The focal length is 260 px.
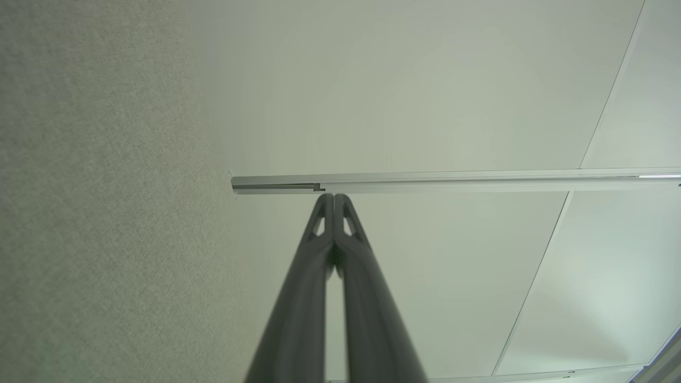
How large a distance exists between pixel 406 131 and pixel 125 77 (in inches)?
20.43

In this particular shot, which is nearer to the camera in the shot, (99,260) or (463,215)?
(99,260)

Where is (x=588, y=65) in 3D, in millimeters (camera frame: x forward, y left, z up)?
(539, -537, 257)

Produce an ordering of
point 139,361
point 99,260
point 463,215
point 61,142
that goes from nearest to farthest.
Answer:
point 61,142 → point 99,260 → point 139,361 → point 463,215

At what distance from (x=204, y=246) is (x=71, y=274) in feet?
0.500

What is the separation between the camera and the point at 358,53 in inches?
20.91

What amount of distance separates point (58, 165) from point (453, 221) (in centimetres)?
76.0

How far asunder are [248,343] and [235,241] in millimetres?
181

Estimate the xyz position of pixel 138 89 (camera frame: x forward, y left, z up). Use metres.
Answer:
(0.203, 0.160, 0.076)

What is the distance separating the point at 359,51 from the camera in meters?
0.528

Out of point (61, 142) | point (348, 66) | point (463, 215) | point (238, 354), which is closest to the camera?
point (61, 142)

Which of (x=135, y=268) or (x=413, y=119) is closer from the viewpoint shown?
(x=135, y=268)

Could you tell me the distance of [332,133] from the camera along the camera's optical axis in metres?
0.606

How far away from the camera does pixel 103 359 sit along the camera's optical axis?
0.163m

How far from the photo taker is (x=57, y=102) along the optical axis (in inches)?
5.49

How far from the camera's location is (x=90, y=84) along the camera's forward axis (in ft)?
0.527

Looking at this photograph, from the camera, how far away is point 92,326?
0.514 feet

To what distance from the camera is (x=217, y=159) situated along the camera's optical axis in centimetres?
34.5

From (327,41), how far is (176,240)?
1.501ft

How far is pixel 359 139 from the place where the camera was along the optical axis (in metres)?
0.612

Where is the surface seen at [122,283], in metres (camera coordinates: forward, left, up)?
(0.182, 0.155, -0.071)

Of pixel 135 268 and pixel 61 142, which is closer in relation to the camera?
pixel 61 142

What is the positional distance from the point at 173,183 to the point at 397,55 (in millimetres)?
475
